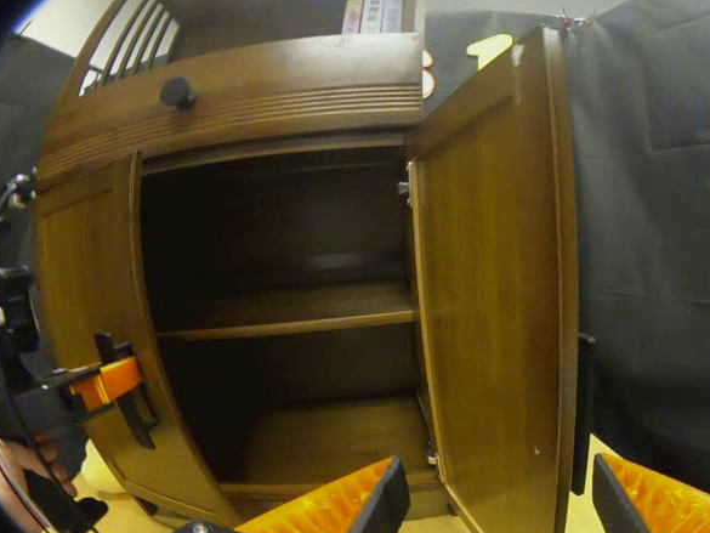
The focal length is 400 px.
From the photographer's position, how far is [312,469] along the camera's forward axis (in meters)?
0.551

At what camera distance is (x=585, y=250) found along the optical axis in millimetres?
942

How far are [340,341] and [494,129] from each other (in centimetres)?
70.0

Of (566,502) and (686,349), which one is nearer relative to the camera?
(566,502)

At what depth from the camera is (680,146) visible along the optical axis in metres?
0.599

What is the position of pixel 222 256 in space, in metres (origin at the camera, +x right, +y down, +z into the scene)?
(-0.294, -0.027, 0.816)

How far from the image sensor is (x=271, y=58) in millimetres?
388

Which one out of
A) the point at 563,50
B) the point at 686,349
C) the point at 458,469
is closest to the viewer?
the point at 563,50

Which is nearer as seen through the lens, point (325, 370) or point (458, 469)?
point (458, 469)

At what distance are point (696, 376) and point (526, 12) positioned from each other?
1423 mm

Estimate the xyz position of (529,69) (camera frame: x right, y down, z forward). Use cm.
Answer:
(7.5, -11.3, 15.6)

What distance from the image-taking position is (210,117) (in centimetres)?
40.4

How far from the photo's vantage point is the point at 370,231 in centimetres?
81.4

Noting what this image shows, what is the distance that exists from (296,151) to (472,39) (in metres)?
0.983

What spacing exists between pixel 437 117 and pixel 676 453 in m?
0.962

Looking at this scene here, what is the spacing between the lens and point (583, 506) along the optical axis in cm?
39.4

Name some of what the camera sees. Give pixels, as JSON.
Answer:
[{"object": "black knob", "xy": [177, 92]}]

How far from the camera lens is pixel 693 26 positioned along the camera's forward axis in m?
0.482
